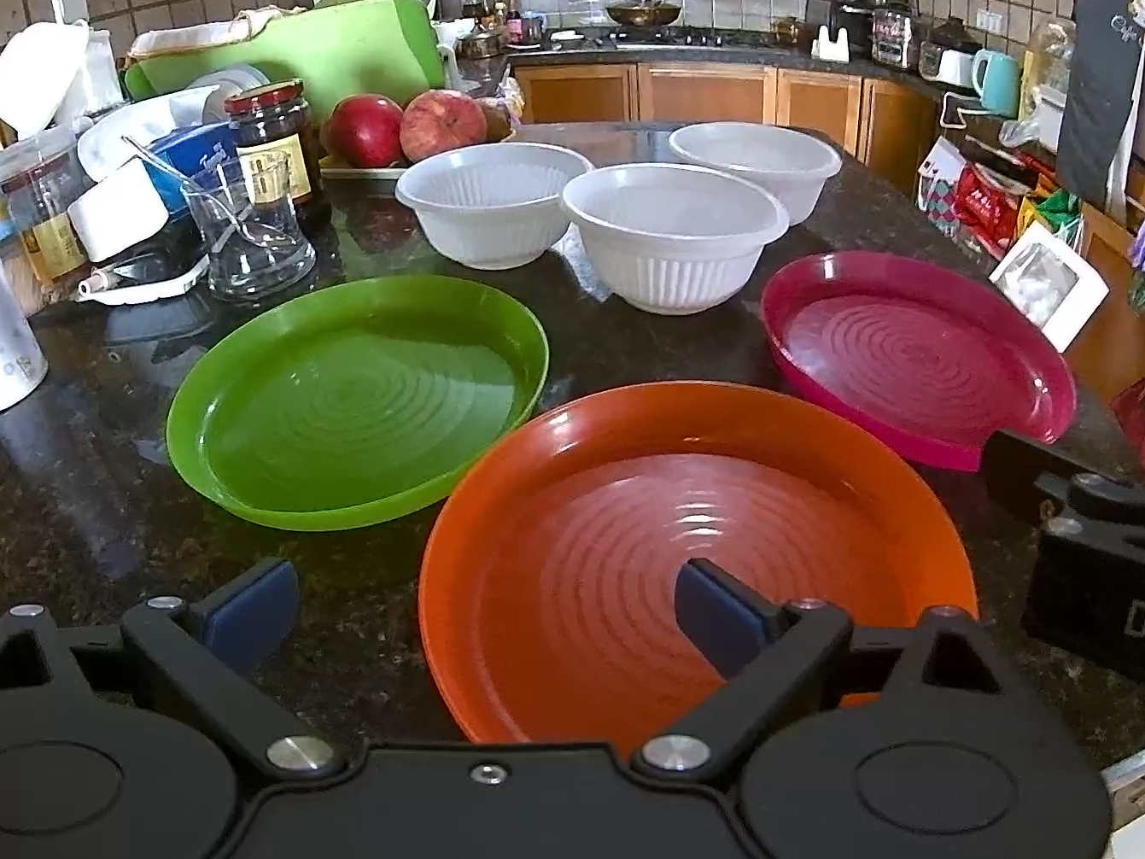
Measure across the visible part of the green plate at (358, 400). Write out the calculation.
True size ≈ 17.7 cm
Edges: (174, 466), (547, 341)
Apparent size = √((547 − 174)² + (466 − 341)²) = 393 px
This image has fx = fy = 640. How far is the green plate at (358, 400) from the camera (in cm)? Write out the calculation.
Depth = focal length × true size ÷ apparent size = 640 × 17.7 ÷ 393 = 28.8 cm
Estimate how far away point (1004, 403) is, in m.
0.250
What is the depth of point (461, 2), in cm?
239.9
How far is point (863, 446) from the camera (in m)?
0.218
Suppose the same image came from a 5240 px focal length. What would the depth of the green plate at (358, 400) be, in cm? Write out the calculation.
Depth = focal length × true size ÷ apparent size = 5240 × 17.7 ÷ 393 = 236.0 cm
